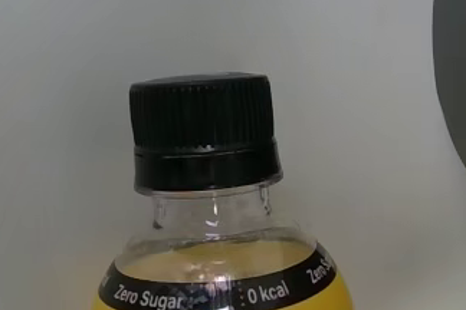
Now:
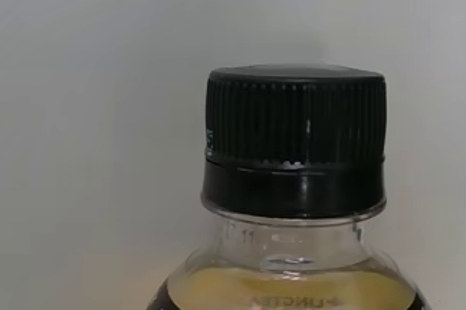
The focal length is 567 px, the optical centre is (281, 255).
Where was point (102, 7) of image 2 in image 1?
[109, 68]
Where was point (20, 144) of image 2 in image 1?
[51, 174]
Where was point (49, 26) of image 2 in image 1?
[70, 85]
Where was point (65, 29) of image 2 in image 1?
[81, 86]
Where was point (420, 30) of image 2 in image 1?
[363, 66]
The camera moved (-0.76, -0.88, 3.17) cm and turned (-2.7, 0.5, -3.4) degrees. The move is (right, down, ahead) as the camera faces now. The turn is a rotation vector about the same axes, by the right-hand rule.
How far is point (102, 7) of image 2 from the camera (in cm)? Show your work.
Match in image 1: (109, 68)
Lens distortion: small
With the camera's turn undone = (109, 68) rotated by (2.7, -0.5, 3.4) degrees = (113, 27)
Parallax in y = 27 - 7 = 20 px
Pixels from centre = 27 - 255 = -228 px
Depth = (focal length * move down - pixels from centre * move ahead) / parallax = (567 * (-0.88) - (-228) * 3.17) / 20 = (-498.96 - (-722.76)) / 20 = 223.8 / 20 = 11.2 cm
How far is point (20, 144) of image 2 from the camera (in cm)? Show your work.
Match in image 1: (51, 174)
Lens distortion: small
With the camera's turn undone = (51, 174) rotated by (2.7, -0.5, 3.4) degrees = (49, 132)
Parallax in x = 49 - 20 = 29 px
Pixels from centre = 49 - 281 = -232 px
Depth = (focal length * move right - pixels from centre * move ahead) / parallax = (567 * (-0.76) - (-232) * 3.17) / 29 = (-430.92 - (-735.44)) / 29 = 304.52 / 29 = 10.5 cm
